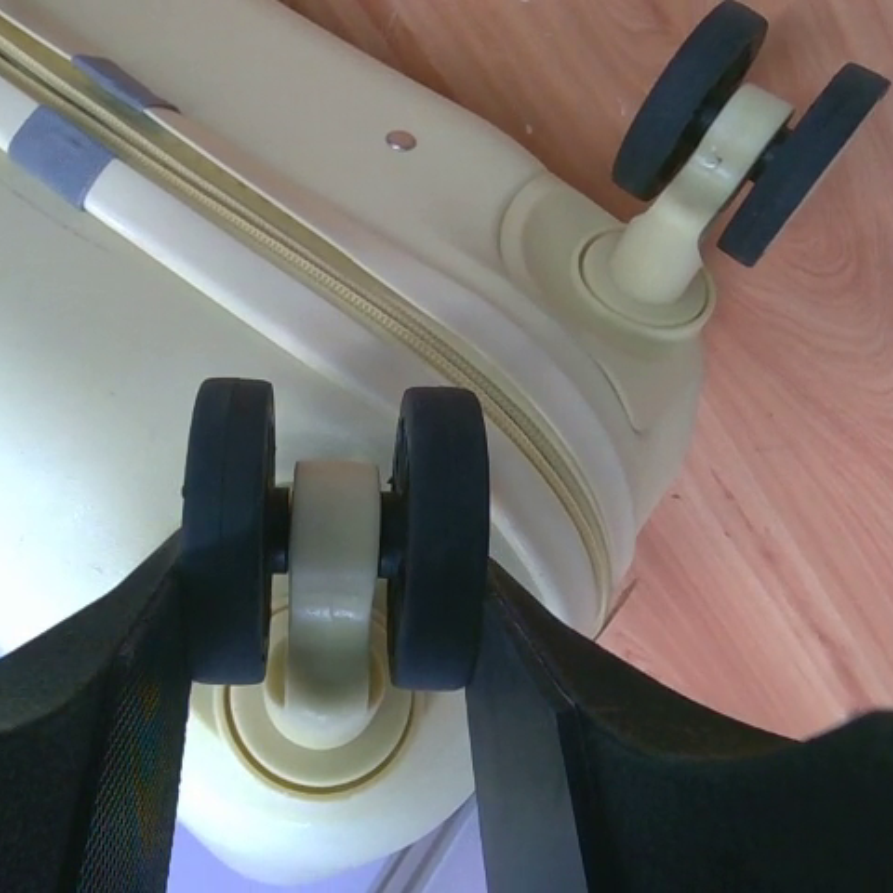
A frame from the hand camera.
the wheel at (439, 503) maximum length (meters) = 0.05
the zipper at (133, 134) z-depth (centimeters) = 23
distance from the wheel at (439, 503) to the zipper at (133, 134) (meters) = 0.17
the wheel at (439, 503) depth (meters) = 0.12
